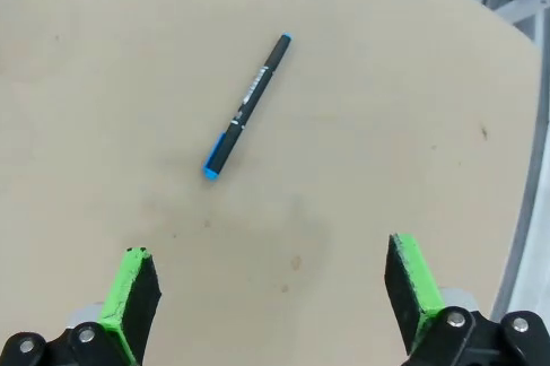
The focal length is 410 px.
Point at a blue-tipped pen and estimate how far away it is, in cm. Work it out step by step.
Pixel: (247, 106)
Opposite edges: (206, 178), (284, 34)
Size in the image = sqrt((284 - 206)^2 + (178 - 34)^2) = 164 px
Physical size: about 13.3 cm
Distance from the camera = focal length * physical size / size in the image = 410 * 13.3 / 164 = 33.2 cm
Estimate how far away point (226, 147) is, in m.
0.31
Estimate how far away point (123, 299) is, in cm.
10.6
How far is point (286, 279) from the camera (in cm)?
31.8
